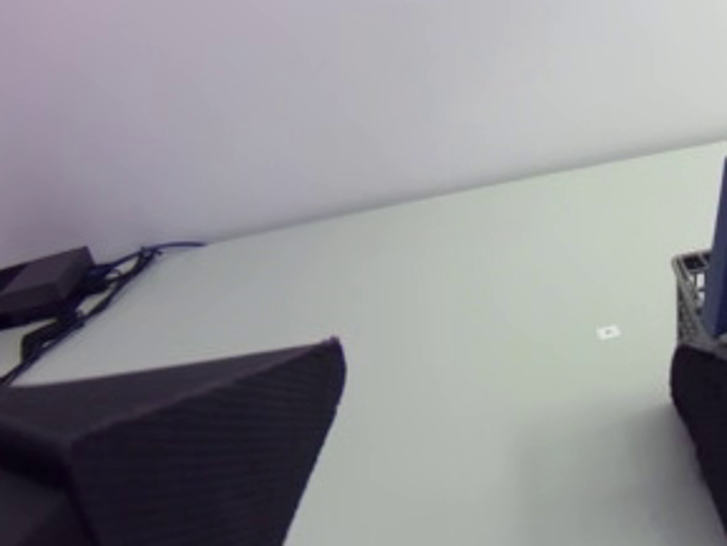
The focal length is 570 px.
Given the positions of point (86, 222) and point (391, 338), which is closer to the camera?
point (391, 338)

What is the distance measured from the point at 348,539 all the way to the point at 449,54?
598 millimetres

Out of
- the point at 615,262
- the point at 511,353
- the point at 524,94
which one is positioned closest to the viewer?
the point at 511,353

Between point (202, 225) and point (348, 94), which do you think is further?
point (202, 225)

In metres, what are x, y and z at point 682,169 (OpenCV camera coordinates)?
(0.419, -0.133, 0.659)

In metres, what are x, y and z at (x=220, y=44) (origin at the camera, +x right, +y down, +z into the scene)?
(-0.208, -0.299, 0.718)

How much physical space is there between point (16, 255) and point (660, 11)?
113.0 centimetres

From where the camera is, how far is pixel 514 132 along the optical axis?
0.750 m

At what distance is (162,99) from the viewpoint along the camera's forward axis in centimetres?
76.1

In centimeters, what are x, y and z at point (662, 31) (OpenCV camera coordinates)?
(40.4, -33.6, 65.8)

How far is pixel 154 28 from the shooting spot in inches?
28.02

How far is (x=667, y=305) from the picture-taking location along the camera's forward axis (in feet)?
1.452

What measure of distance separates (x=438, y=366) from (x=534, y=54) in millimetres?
461

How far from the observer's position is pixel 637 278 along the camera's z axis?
49.3cm

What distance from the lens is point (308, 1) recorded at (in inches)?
26.91

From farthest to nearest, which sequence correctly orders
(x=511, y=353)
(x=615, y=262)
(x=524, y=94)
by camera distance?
(x=524, y=94)
(x=615, y=262)
(x=511, y=353)

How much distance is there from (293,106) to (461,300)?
0.380 m

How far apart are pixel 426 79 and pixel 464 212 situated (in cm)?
18.6

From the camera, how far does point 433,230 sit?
69.8 centimetres

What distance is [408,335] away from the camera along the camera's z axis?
20.49 inches

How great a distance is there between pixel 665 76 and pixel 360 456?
2.158 ft

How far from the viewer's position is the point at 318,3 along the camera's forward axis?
685 mm

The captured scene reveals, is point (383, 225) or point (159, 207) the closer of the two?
point (383, 225)
